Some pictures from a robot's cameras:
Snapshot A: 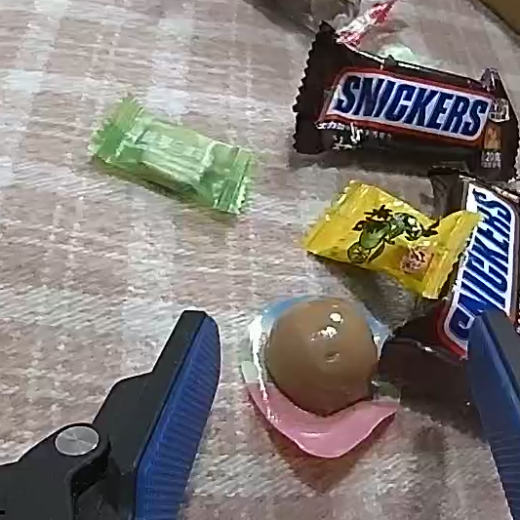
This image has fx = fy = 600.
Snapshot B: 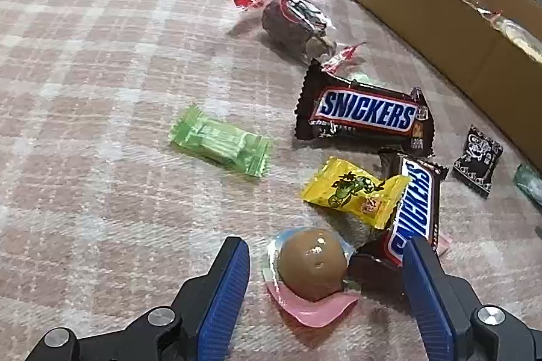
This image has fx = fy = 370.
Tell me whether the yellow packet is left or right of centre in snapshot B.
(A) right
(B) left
A
